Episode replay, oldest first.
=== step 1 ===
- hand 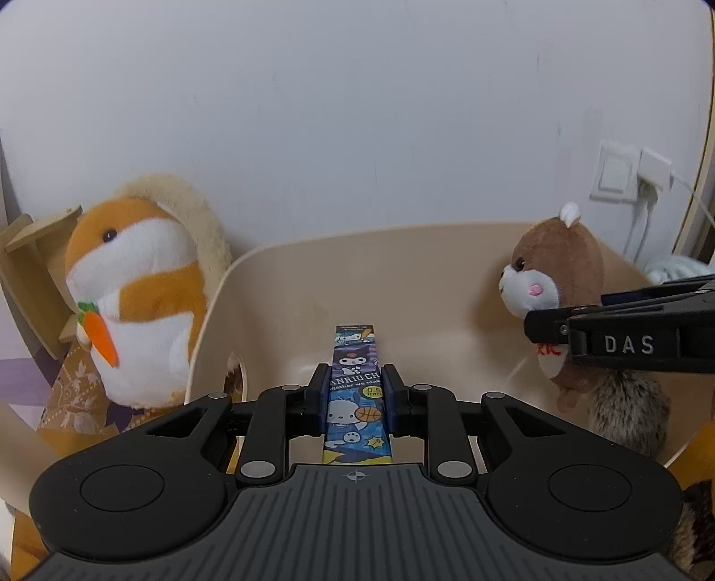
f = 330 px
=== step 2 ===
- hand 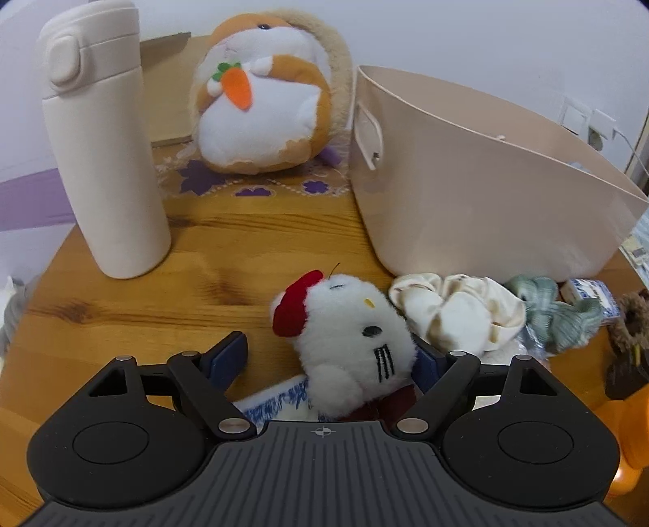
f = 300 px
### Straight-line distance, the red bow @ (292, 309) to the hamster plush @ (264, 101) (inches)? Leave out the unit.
7.2

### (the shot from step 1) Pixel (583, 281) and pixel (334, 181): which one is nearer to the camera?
pixel (583, 281)

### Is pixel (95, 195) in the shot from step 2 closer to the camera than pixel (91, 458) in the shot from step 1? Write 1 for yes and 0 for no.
0

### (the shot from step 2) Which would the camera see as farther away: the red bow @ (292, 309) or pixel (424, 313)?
pixel (424, 313)

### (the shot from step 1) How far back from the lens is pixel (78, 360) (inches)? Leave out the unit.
11.0

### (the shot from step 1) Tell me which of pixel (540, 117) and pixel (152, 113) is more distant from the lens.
pixel (540, 117)

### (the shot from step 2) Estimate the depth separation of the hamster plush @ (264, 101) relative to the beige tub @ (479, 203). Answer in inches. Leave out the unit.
3.0

